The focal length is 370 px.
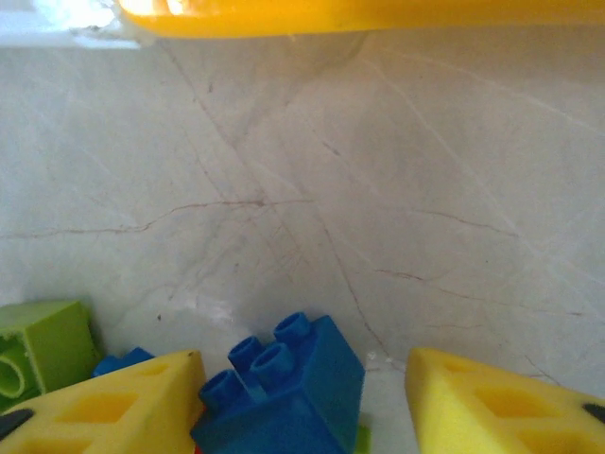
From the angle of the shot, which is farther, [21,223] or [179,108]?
[21,223]

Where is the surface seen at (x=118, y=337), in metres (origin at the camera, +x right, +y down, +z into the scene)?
(-0.059, 0.036, 0.121)

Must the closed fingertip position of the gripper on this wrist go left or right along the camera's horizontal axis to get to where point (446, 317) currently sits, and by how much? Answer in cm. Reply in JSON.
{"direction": "right", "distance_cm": 3.6}

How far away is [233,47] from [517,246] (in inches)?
3.24

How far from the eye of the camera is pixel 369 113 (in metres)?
0.09

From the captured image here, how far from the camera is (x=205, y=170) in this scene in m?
0.10

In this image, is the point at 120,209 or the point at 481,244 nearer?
the point at 481,244

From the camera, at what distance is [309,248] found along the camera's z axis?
0.10 meters

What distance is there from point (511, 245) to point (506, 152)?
0.02 m

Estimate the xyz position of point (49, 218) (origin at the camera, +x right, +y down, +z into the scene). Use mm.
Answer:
(-79, -3, 117)

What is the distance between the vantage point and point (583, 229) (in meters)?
0.08

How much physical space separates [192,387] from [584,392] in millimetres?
94

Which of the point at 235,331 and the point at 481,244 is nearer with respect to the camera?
the point at 481,244

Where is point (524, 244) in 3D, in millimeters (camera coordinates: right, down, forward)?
(52, 4, 84)

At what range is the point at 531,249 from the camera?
0.276ft

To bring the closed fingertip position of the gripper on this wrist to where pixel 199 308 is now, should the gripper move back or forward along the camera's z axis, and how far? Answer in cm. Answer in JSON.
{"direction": "forward", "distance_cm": 1.8}

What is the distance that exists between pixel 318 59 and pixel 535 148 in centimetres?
5.2

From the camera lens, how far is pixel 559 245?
83 mm

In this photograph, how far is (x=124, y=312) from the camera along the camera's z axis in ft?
0.39

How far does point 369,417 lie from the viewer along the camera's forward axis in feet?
0.34

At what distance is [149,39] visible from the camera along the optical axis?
95mm

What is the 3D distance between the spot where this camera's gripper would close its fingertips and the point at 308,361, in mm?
15

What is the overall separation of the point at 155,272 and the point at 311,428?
0.07 m

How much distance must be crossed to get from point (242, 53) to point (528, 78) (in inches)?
2.52

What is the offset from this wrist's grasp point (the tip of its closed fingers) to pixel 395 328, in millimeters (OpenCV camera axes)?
(24, -9, 4)
